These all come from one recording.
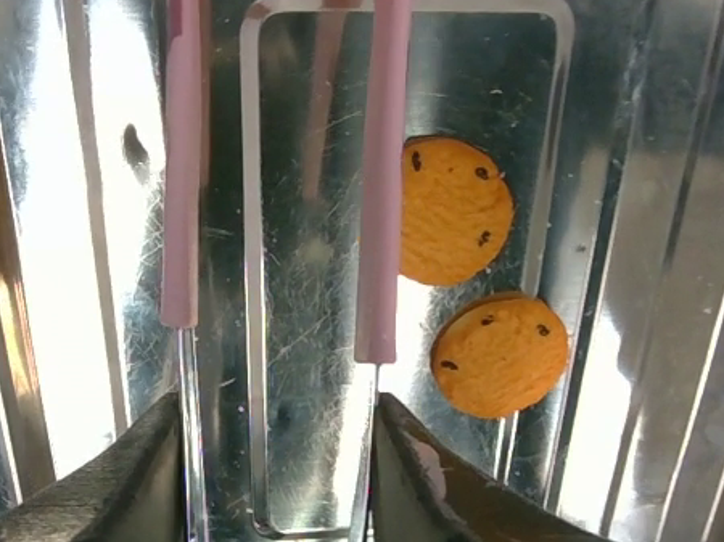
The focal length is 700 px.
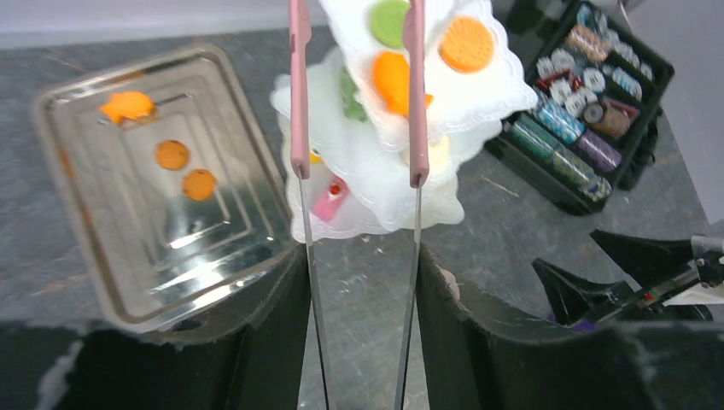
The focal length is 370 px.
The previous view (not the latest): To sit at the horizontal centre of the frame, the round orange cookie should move left.
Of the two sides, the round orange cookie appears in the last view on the left.
